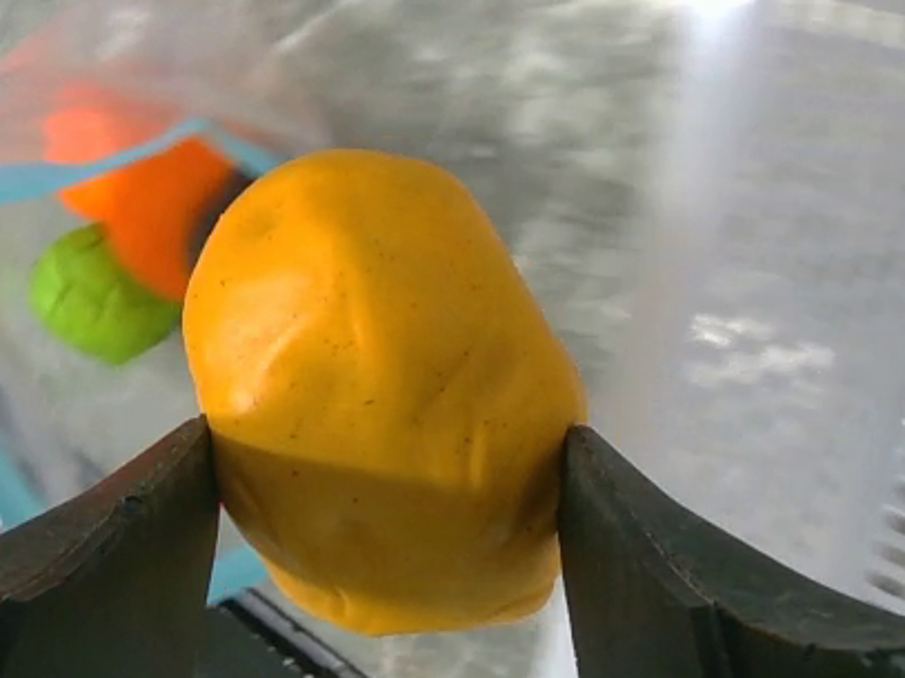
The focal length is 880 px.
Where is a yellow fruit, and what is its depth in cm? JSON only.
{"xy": [390, 392], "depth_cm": 12.3}
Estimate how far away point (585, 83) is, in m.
0.29
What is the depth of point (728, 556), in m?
0.09
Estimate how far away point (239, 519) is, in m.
0.14
